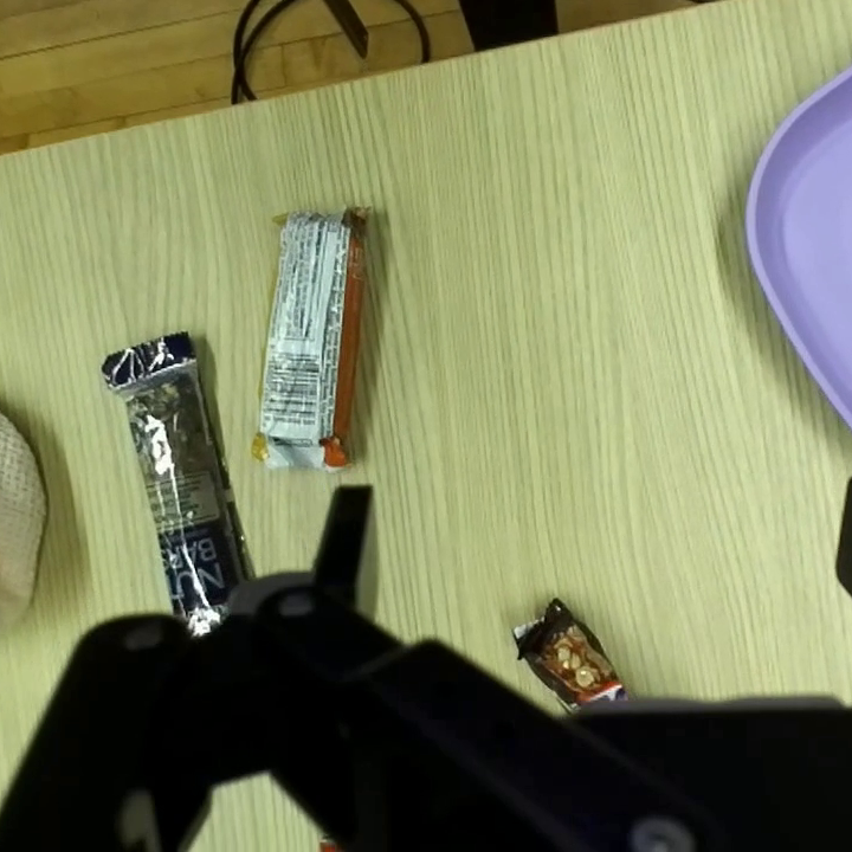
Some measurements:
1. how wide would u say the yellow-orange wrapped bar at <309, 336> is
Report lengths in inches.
Approx. 1.6 inches.
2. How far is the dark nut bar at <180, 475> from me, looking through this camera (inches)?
Approx. 16.0 inches.
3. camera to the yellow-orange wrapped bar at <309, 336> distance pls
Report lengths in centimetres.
Approx. 39.0 centimetres.
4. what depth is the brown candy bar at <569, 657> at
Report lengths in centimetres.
Approx. 38.1 centimetres.
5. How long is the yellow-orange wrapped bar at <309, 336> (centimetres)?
Approx. 11.7 centimetres.
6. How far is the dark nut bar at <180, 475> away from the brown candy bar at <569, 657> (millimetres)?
Approx. 197 millimetres.
